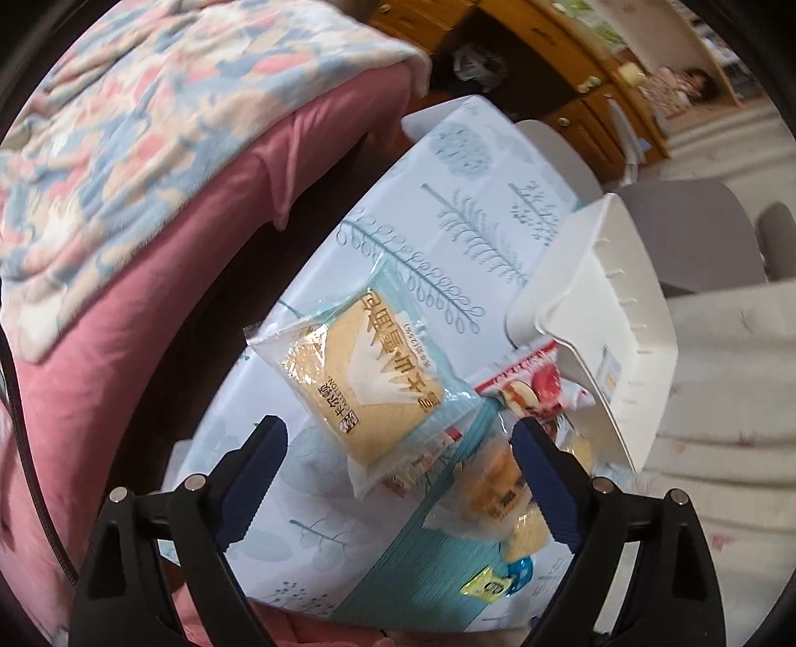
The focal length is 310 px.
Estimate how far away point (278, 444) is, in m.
0.097
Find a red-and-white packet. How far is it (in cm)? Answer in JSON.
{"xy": [529, 382], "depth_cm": 25.1}
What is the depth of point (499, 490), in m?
0.234
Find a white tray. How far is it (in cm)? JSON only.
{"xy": [592, 295], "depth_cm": 37.7}
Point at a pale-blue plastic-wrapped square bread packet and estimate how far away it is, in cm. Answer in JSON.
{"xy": [363, 362], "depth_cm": 22.7}
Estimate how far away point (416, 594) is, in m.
0.263
